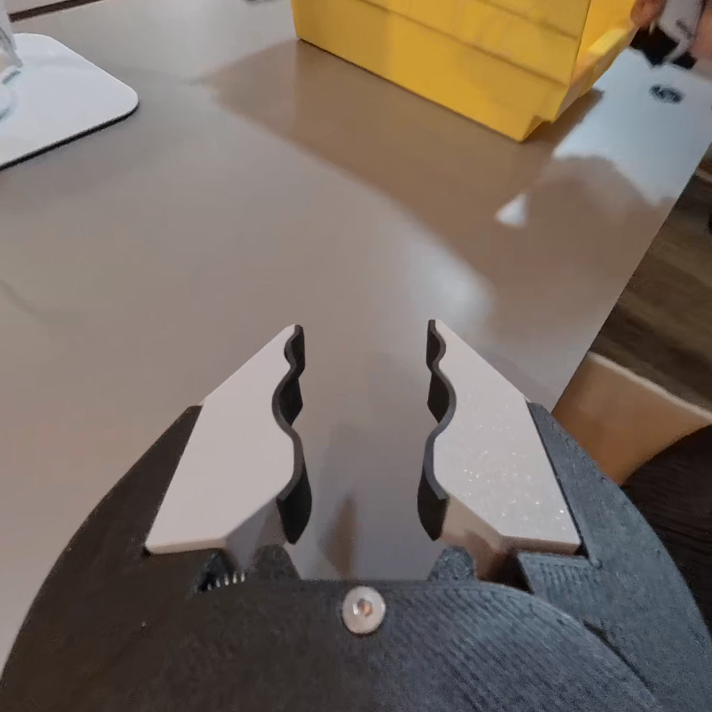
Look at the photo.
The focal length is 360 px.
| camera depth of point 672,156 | 13 inches |
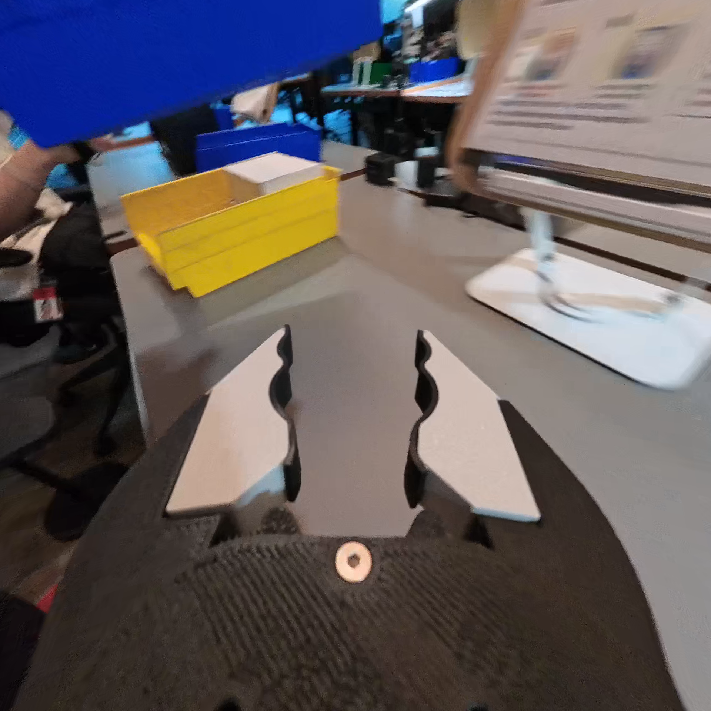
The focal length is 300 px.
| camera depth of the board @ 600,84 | 8 inches |
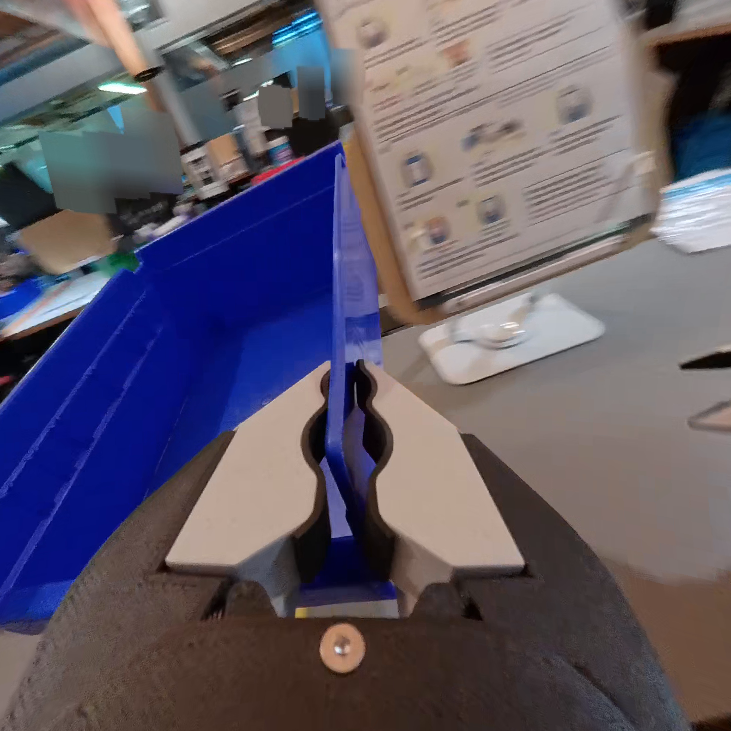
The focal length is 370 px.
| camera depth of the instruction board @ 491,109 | 17 inches |
